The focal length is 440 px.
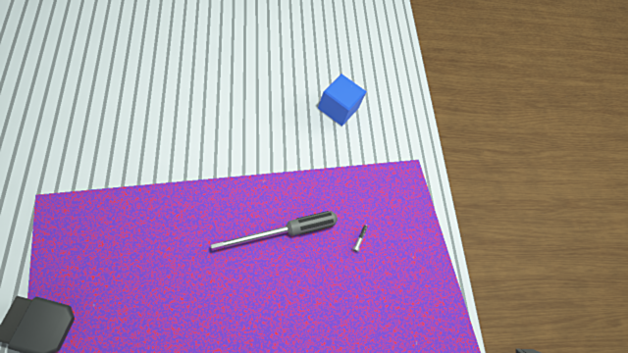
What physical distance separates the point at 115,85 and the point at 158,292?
19.7cm

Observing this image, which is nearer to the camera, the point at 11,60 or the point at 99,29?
the point at 11,60

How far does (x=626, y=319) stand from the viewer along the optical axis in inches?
45.43

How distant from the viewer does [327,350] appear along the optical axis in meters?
0.333

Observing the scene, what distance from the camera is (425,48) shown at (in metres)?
1.462

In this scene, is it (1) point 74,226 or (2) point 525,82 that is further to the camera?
(2) point 525,82

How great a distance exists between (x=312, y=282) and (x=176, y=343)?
11.1 centimetres

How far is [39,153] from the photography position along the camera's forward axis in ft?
1.189

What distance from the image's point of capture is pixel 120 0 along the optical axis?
17.61 inches

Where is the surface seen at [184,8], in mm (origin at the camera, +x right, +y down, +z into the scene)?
(-135, -176, 458)

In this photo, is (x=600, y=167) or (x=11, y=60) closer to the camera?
(x=11, y=60)

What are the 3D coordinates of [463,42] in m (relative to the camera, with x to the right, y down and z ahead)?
(0.515, -0.461, 1.506)

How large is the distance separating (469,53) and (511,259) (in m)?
0.715

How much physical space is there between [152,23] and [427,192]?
0.320 metres

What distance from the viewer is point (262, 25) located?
0.466 metres

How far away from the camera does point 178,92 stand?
1.349 ft

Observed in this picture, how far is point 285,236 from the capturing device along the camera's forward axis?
1.201 ft
